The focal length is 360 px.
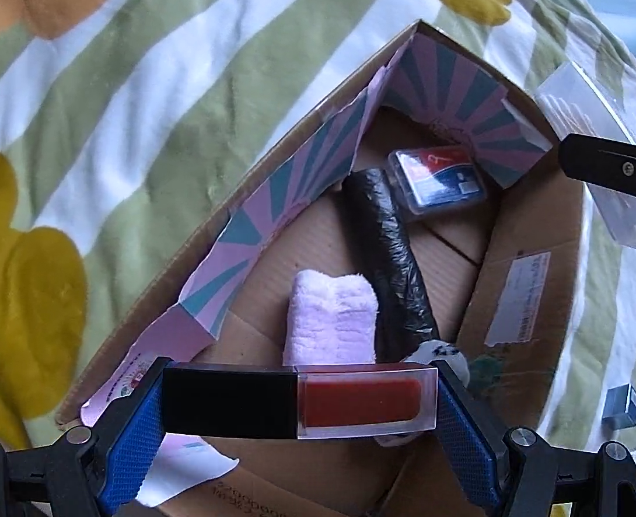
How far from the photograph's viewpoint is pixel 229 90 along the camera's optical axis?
0.28m

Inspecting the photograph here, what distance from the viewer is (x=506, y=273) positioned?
249 mm

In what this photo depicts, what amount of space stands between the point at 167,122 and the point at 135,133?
2.9cm

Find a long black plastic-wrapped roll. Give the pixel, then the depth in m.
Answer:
[390, 251], 0.260 m

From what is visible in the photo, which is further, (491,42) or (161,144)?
(491,42)

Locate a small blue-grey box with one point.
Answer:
(624, 405)

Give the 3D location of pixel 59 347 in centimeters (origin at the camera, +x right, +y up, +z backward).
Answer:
(-19.2, -6.2, -21.0)

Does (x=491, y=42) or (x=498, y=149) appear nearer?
(x=498, y=149)

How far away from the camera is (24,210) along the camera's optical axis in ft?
0.75

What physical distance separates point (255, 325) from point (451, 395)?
0.17 m

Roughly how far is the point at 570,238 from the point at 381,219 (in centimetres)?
14.1

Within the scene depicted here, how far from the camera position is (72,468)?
0.05 meters

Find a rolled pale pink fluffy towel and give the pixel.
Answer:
(332, 321)

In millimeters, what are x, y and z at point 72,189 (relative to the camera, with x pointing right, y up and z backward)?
(-200, 61, -241)

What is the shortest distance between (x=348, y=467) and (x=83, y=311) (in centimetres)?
22.0

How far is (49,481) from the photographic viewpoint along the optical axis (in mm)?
49

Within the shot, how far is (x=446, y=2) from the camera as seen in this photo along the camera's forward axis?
0.39 meters

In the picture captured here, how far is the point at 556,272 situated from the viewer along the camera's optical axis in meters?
0.20

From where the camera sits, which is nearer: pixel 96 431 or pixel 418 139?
pixel 96 431

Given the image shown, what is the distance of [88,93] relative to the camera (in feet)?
0.85
